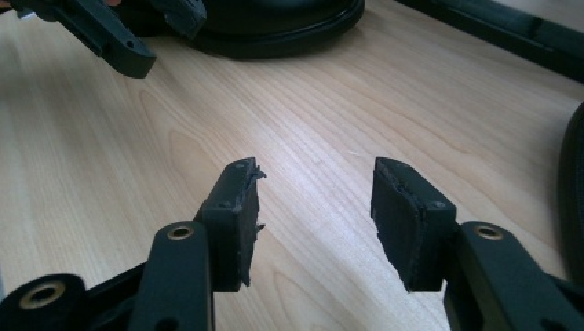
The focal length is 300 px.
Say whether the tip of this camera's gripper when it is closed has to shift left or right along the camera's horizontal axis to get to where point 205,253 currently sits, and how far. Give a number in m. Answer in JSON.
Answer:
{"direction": "left", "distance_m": 0.027}

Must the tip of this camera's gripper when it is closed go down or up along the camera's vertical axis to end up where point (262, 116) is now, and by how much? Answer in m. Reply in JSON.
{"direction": "up", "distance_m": 0.041}

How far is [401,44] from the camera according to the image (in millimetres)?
233

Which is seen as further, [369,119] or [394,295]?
[369,119]

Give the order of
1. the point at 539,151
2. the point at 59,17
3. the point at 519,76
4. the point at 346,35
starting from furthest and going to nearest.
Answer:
the point at 346,35, the point at 519,76, the point at 539,151, the point at 59,17

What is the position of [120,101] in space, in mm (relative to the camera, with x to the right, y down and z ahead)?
(-139, -52, 243)

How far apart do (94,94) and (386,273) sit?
10.38 inches

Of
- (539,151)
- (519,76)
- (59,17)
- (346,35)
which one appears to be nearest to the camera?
(59,17)

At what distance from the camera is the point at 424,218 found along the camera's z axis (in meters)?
0.07

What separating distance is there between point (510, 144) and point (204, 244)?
187 mm

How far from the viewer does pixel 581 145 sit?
5.77 inches

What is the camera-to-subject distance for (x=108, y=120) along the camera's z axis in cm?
23.3

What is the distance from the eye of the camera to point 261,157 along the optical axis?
19.4 cm

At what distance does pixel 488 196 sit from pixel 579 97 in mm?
98

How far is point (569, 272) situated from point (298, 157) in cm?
14.5

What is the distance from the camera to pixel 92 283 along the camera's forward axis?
16.5 centimetres

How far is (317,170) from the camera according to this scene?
0.18m

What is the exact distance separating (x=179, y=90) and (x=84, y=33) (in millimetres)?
102

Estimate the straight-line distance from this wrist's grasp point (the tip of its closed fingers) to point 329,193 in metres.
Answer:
0.06

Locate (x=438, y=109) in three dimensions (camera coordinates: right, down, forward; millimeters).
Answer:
(97, -36, 195)

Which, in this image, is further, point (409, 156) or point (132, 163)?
point (132, 163)

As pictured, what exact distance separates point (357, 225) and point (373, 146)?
53mm

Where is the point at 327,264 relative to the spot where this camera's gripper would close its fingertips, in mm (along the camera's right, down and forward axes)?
(9, 44, 41)

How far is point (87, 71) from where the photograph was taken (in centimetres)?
27.2

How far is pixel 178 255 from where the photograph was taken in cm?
6.2

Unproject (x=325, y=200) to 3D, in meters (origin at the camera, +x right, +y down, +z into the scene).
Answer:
(0.020, 0.020, 0.172)

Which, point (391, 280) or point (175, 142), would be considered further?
point (175, 142)
